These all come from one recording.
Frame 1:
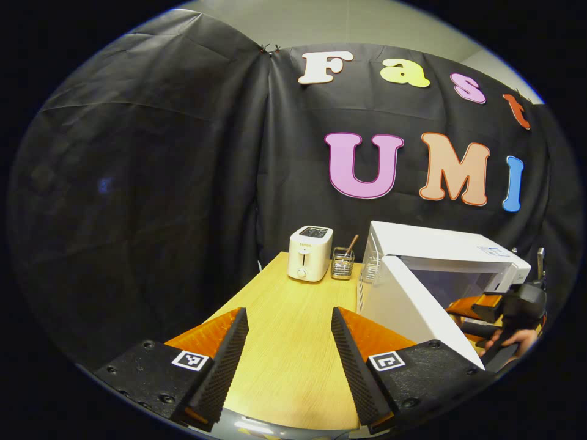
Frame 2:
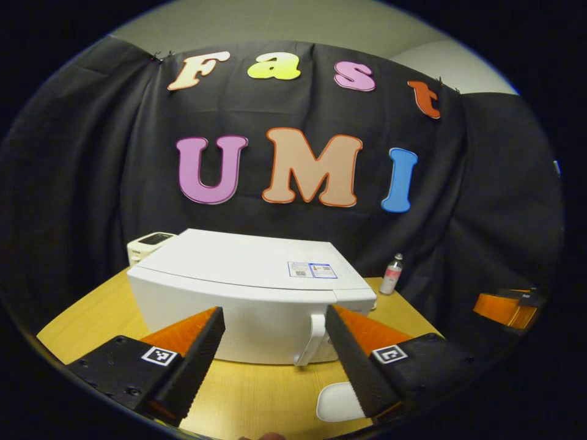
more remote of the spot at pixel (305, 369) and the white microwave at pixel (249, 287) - the spot at pixel (305, 369)
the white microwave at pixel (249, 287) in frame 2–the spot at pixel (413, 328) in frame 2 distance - 53.5 centimetres
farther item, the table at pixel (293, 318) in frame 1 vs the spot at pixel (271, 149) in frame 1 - the spot at pixel (271, 149) in frame 1
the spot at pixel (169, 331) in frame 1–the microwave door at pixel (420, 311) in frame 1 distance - 69.2 centimetres
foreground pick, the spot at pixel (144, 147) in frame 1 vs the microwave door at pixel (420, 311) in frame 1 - the microwave door at pixel (420, 311) in frame 1
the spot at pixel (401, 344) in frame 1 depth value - 7.4 centimetres
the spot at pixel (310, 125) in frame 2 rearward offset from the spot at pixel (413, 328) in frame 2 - 22.7 centimetres
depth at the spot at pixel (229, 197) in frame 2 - 69.3 centimetres
